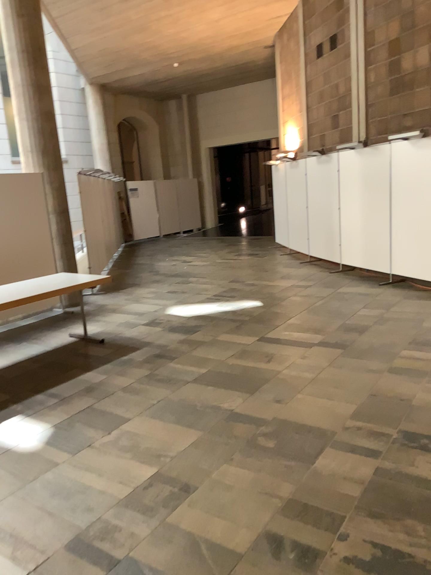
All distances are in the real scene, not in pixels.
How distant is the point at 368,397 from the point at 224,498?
4.77 ft

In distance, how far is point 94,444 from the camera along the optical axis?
10.1 feet

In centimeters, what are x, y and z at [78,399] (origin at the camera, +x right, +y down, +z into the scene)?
(-107, 93, 376)

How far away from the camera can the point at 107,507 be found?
244 cm

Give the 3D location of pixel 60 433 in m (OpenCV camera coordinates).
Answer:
(-1.05, 1.04, 3.25)

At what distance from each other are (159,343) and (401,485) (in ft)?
9.78

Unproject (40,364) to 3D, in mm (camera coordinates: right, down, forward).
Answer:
(-1673, 794, 4586)

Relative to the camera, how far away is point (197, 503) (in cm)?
241

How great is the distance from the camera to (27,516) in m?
2.42

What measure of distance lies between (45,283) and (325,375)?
112 inches

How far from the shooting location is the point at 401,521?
2.17 m

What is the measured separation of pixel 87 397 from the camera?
3791 mm

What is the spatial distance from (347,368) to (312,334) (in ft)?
3.04

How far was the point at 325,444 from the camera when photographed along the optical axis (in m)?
2.85

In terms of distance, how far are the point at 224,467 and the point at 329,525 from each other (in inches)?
28.0

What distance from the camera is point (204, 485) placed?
2.55 metres

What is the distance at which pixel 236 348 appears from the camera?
4.67 meters

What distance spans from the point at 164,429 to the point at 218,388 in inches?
27.4
